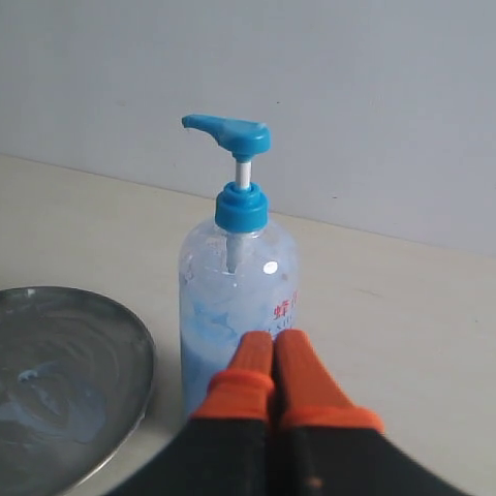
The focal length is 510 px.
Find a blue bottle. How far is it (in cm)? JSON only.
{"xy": [236, 280], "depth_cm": 33.5}
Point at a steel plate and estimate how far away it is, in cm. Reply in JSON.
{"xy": [42, 383], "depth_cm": 46.1}
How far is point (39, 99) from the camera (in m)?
0.790
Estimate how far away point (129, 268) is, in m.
0.620
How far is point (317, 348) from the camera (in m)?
0.522
